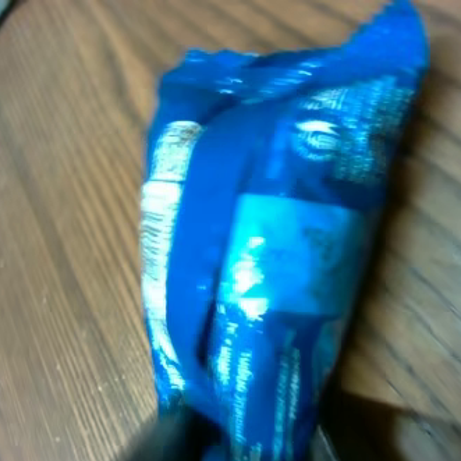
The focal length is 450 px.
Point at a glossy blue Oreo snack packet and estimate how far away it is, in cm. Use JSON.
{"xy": [275, 130], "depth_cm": 6.7}
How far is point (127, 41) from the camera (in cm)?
14.2
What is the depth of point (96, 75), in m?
0.153
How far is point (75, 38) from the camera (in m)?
0.163
